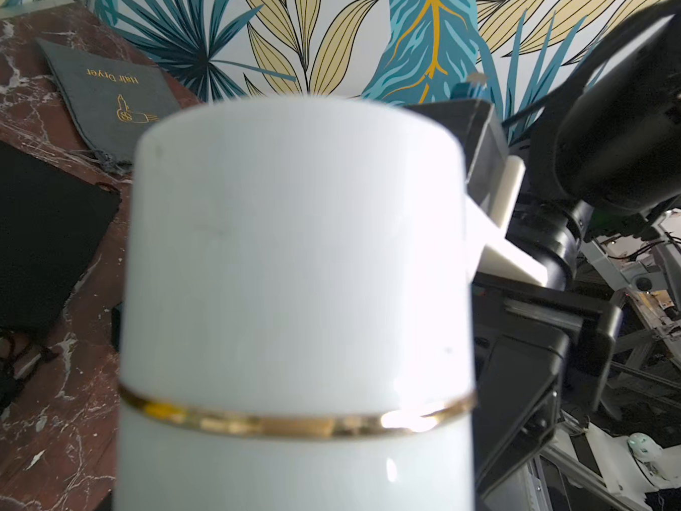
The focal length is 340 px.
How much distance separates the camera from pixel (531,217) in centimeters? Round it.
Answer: 19 cm
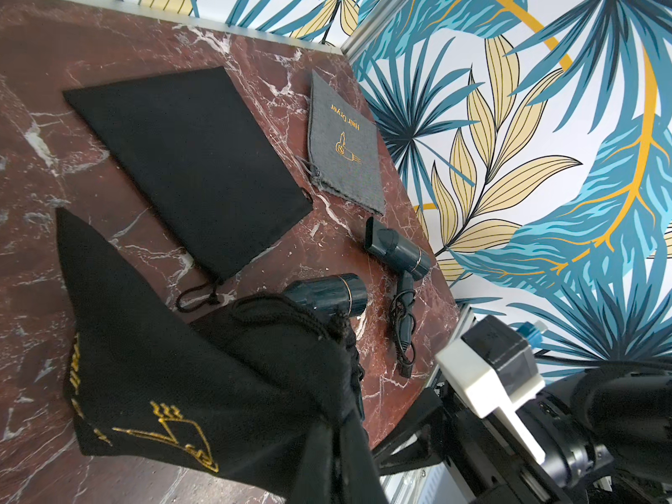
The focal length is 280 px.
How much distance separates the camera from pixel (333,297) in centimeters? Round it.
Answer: 39 cm
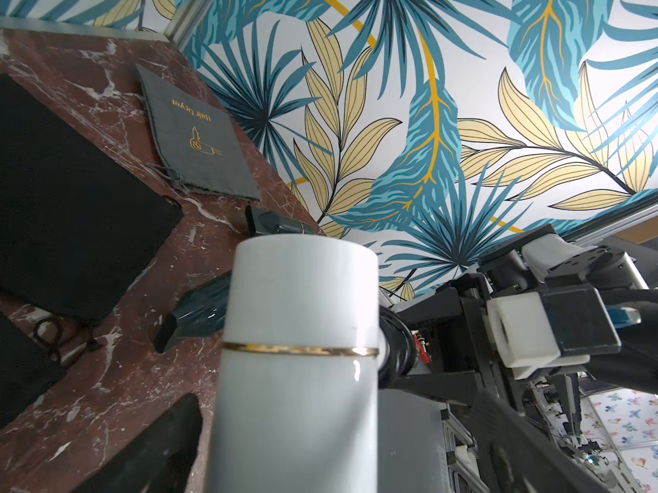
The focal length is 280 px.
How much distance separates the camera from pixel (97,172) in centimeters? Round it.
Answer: 38 cm
